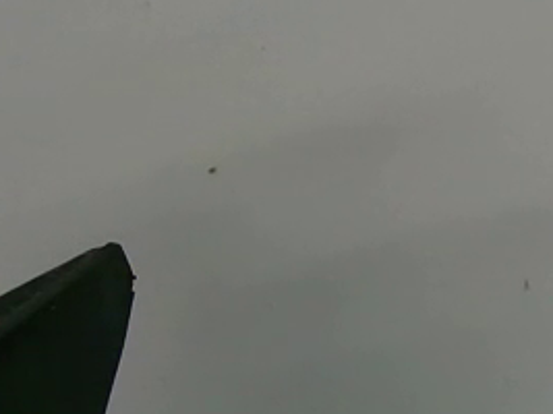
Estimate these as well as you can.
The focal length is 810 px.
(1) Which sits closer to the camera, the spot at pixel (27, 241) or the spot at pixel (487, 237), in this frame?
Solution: the spot at pixel (487, 237)
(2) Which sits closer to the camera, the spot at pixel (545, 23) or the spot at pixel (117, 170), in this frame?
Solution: the spot at pixel (545, 23)
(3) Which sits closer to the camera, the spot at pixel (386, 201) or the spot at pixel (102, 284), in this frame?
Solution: the spot at pixel (102, 284)
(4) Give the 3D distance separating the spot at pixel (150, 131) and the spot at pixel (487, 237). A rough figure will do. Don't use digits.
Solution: six inches
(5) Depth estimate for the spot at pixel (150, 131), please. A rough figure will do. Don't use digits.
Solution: thirteen inches
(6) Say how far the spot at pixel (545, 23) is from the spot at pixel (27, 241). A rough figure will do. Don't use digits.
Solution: nine inches
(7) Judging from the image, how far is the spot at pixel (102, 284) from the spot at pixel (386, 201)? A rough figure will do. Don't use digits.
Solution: seven inches
